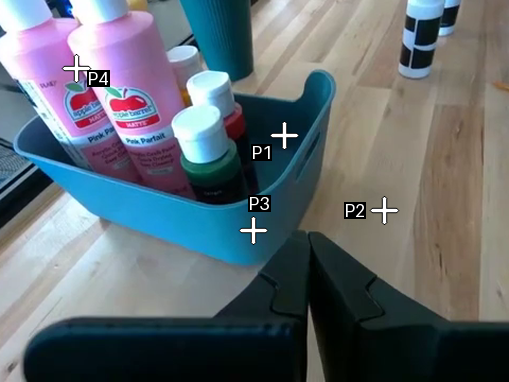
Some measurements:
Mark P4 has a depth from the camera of 207mm.
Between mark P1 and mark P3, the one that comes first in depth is mark P3.
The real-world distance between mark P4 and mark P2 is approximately 221mm.
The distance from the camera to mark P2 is 247mm.
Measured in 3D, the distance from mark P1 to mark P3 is 124mm.
